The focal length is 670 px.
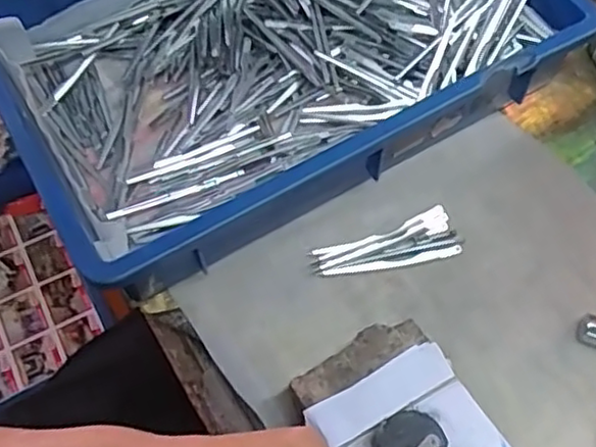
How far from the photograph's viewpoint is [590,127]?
1.762ft

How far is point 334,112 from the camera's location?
0.54m

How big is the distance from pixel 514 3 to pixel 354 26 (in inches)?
5.08

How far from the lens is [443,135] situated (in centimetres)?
53.2

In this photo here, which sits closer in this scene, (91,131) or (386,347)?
(386,347)

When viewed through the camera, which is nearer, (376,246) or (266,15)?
(376,246)

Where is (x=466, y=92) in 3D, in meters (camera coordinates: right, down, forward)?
(0.122, -0.095, 0.474)

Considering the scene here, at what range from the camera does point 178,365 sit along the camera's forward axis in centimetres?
47.7

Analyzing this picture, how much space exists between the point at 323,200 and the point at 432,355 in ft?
0.51

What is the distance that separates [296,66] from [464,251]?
0.20 metres

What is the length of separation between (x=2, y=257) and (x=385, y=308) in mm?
490

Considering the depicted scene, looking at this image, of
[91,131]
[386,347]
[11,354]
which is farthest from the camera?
[11,354]

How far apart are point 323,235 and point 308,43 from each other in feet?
0.56

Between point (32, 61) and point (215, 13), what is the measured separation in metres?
0.15

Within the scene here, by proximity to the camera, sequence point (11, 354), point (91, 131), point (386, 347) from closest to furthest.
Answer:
point (386, 347), point (91, 131), point (11, 354)

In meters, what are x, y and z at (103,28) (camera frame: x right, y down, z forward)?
(-0.158, -0.161, 0.562)

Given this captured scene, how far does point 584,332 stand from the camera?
17.69 inches

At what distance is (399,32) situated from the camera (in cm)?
53.2

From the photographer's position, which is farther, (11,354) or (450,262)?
(11,354)

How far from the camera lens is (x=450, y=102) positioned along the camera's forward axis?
0.47 meters

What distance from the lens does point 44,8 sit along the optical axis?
21.19 inches

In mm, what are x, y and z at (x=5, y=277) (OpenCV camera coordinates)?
(-317, 57, 761)

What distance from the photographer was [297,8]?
557 millimetres
